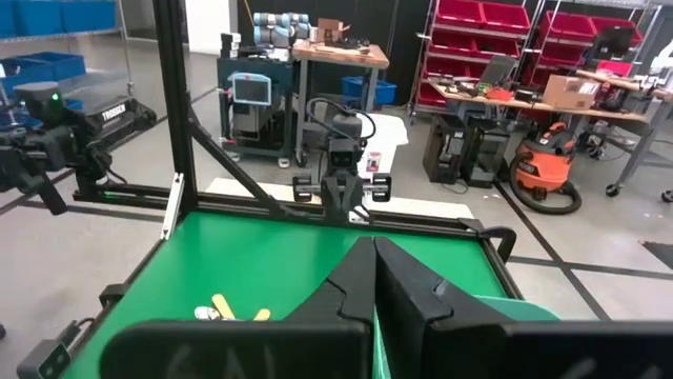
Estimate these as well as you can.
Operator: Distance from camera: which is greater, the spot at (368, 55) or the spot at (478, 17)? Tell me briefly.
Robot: The spot at (478, 17), I'd say.
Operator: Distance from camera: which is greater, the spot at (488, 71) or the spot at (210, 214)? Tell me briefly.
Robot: The spot at (488, 71), I'd say.
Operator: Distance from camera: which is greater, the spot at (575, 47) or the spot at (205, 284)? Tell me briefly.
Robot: The spot at (575, 47), I'd say.
